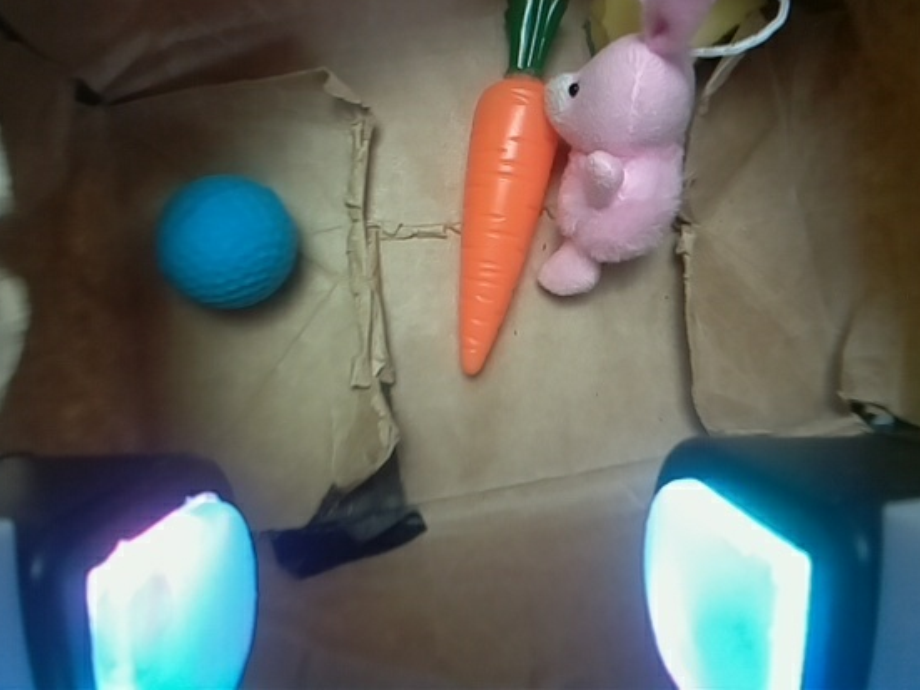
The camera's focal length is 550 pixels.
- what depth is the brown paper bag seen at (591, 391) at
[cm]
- around 19.0 centimeters
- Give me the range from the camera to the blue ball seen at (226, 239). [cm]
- around 15.6 centimeters
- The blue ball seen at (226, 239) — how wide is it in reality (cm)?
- around 4.1 centimeters
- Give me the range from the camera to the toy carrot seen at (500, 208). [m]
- around 0.174 meters
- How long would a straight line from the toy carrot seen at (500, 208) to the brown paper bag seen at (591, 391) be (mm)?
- around 71 millimeters
